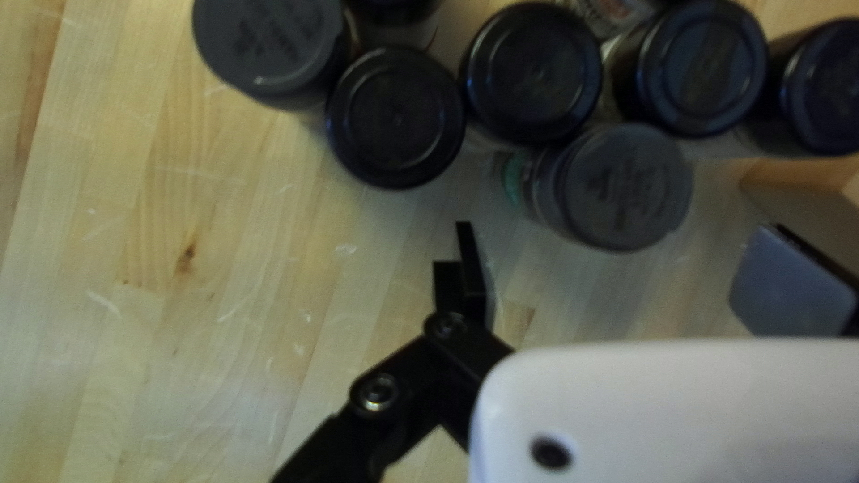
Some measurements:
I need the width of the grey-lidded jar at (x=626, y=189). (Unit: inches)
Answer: Around 2.1 in, I'd say.
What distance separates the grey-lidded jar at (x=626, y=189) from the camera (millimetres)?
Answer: Roughly 150 mm.
